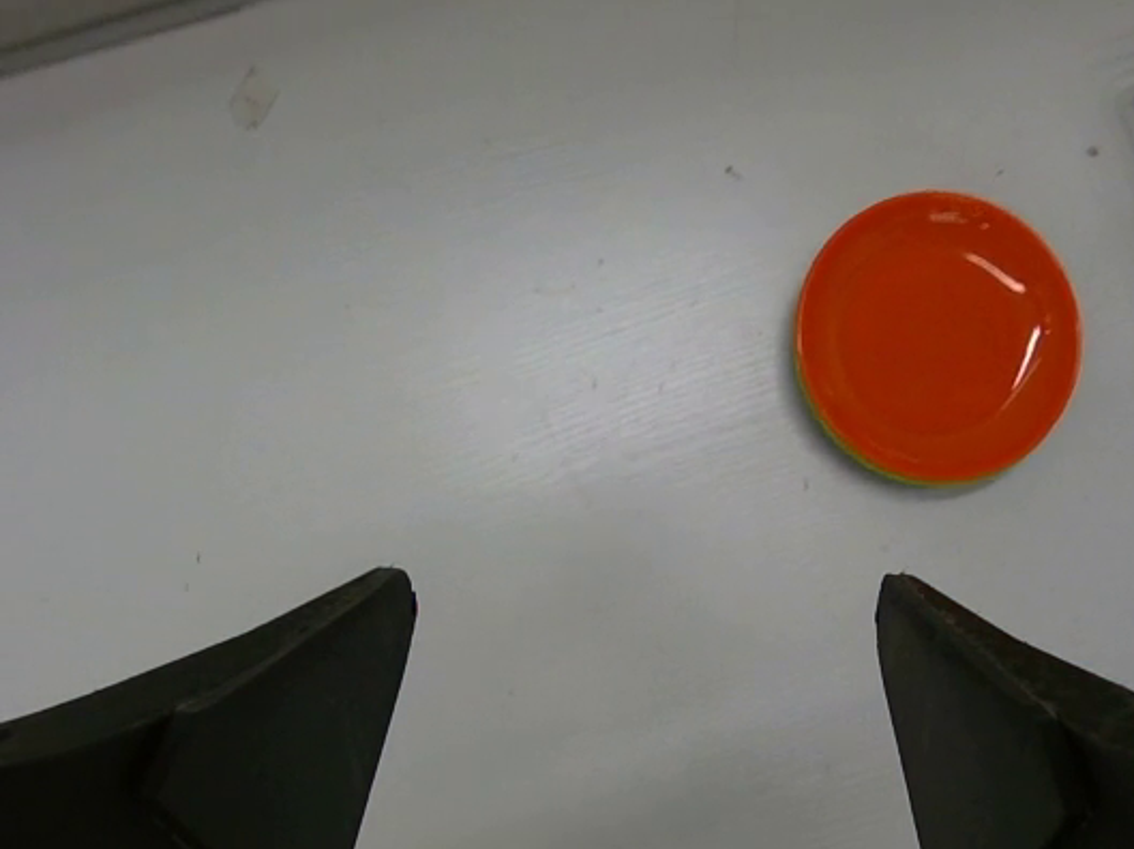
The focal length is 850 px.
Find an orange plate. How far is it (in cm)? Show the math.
Pixel: (935, 322)
Endpoints: (937, 194), (937, 481)
Size in pixels = 481 - 194 = 287 px
True size ≈ 15.1 cm
Distance = focal length · true size / size in pixels = 850 · 15.1 / 287 = 44.7 cm
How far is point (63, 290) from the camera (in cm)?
44.7
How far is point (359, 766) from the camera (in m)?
0.127
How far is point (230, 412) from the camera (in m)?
0.447
